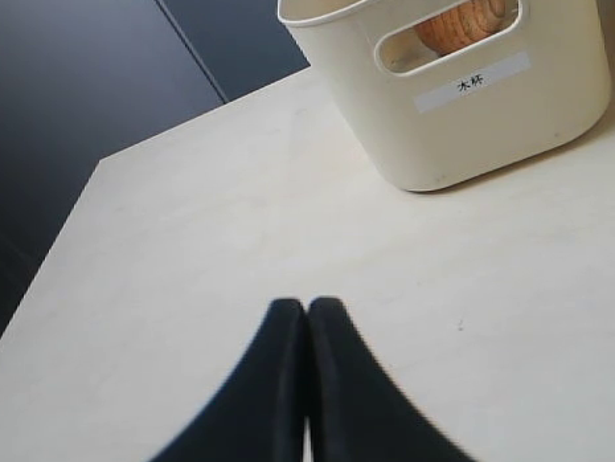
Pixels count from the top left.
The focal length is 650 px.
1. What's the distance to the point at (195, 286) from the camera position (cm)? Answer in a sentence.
The distance from the camera to the point at (195, 286) is 51.1 cm.
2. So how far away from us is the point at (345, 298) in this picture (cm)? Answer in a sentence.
Relative to the camera, the point at (345, 298) sits at a depth of 42.8 cm.
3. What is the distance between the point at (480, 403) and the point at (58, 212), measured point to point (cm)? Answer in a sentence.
The 3D distance between the point at (480, 403) and the point at (58, 212) comes to 125.5 cm.
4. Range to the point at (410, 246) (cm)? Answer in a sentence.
From where the picture was taken, the point at (410, 246) is about 42.9 cm away.
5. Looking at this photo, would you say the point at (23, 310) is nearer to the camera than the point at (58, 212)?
yes
